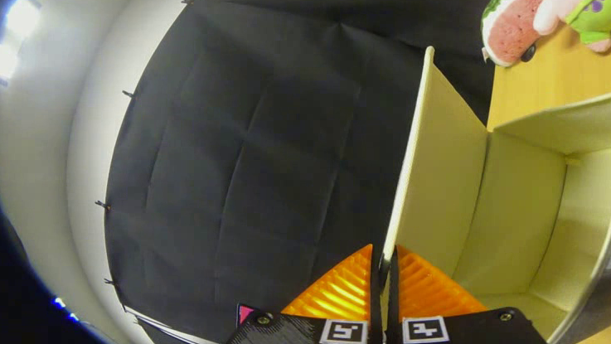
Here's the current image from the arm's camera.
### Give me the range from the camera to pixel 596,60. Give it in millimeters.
approx. 202 millimeters

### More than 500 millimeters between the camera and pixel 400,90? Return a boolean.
true

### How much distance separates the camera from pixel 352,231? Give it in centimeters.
approx. 94 centimeters

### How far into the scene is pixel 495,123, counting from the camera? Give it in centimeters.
approx. 56 centimeters

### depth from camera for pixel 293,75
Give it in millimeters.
approx. 973 millimeters

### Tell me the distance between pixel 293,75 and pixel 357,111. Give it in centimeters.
approx. 29 centimeters

